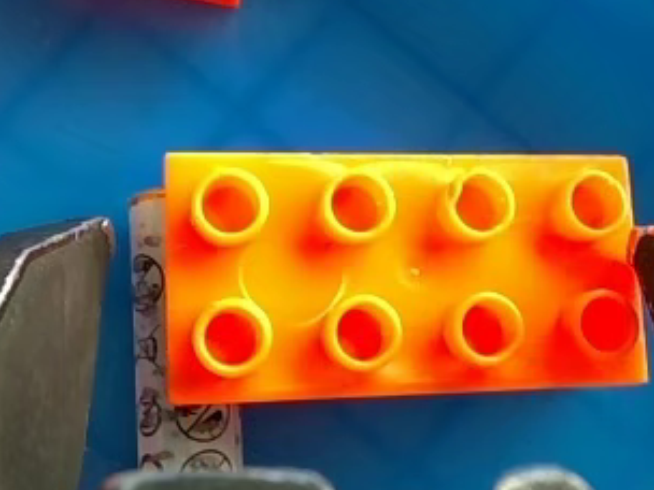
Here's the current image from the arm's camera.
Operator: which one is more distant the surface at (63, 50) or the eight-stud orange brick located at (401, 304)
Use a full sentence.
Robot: When the surface at (63, 50) and the eight-stud orange brick located at (401, 304) are compared by camera distance, the farther is the surface at (63, 50).
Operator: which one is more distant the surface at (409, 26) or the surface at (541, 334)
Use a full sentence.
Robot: When the surface at (409, 26) and the surface at (541, 334) are compared by camera distance, the farther is the surface at (409, 26).
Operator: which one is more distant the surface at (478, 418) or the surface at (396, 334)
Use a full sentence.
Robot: When the surface at (478, 418) and the surface at (396, 334) are compared by camera distance, the farther is the surface at (478, 418).
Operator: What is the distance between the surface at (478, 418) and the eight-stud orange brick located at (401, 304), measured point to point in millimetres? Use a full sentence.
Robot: The vector from the surface at (478, 418) to the eight-stud orange brick located at (401, 304) has a length of 28 mm.
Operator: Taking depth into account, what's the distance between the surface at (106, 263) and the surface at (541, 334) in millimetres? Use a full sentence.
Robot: Measured in 3D, the distance from the surface at (106, 263) to the surface at (541, 334) is 55 mm.
